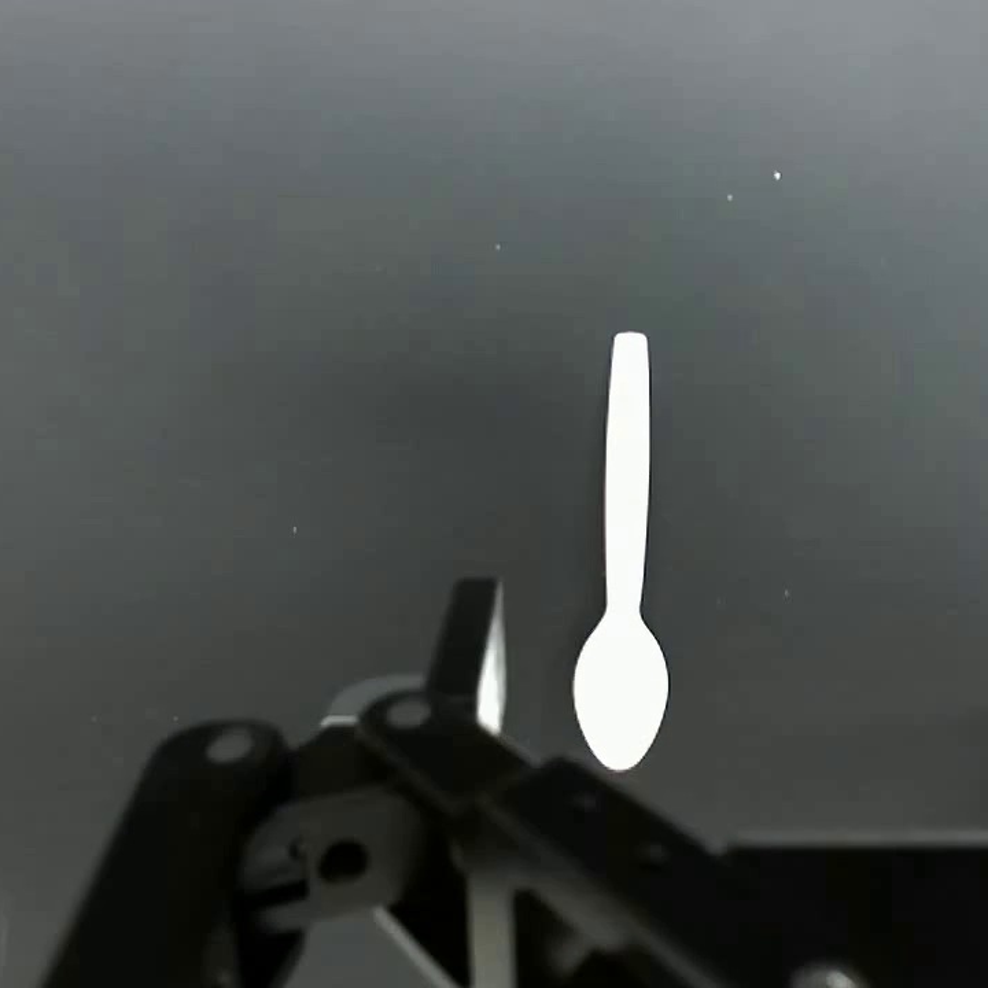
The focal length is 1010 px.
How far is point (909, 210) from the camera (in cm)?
30.3
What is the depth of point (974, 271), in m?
0.310
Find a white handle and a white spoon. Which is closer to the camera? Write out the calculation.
White handle: at (630, 372), depth ~ 31.4 cm
White spoon: at (618, 677), depth ~ 34.6 cm
Depths: 31.4 < 34.6
Closer: white handle
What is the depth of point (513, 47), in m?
0.283
